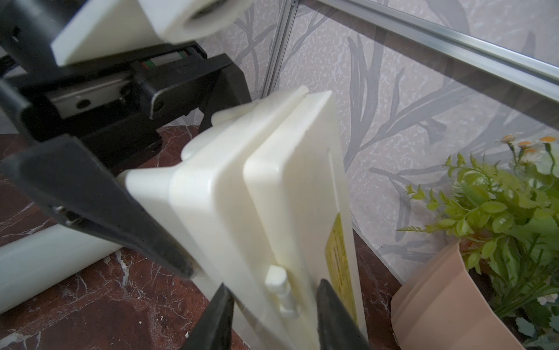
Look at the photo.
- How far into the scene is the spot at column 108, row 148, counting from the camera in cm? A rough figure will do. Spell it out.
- eleven centimetres
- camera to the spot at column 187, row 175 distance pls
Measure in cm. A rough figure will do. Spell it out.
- six centimetres
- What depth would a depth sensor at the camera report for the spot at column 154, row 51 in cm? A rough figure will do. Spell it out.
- eleven centimetres
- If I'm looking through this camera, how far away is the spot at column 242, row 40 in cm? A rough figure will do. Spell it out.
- fifty-nine centimetres
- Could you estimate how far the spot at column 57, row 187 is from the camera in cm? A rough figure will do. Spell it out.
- seven centimetres
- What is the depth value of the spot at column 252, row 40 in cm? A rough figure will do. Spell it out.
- sixty centimetres
